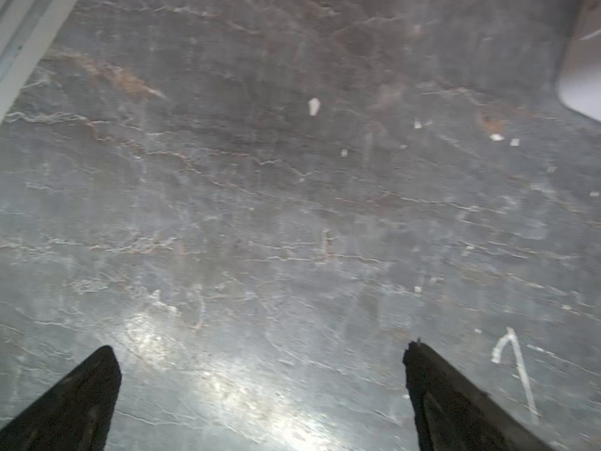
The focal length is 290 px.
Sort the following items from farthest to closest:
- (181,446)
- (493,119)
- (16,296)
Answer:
(493,119) → (181,446) → (16,296)

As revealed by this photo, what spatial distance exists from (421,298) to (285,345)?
0.313ft

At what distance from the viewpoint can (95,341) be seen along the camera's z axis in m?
0.167

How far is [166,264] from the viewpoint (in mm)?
172

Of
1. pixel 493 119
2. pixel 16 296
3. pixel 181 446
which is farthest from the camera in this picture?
pixel 493 119

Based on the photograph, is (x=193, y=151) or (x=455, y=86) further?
(x=455, y=86)

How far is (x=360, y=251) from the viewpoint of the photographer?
7.89 inches

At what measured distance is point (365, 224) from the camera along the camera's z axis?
0.654 ft

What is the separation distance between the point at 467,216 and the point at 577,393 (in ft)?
0.490

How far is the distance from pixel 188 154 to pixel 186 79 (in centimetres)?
4.2

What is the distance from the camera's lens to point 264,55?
17.3 centimetres

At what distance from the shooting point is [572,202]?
234 mm

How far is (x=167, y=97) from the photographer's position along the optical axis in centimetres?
16.3

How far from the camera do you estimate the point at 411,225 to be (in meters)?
0.207

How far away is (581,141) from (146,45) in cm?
29.9

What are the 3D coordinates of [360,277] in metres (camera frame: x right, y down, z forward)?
(0.038, 0.031, 0.202)

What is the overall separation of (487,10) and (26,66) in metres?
0.292

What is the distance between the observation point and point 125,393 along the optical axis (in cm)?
17.4

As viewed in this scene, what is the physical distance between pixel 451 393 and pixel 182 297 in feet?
0.474

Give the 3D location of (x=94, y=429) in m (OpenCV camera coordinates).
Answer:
(-0.060, 0.055, 0.082)

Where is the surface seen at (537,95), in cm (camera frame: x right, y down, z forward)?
(16.1, -8.4, 21.9)

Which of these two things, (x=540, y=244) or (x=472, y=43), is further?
(x=540, y=244)

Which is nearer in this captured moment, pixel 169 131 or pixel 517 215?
pixel 169 131
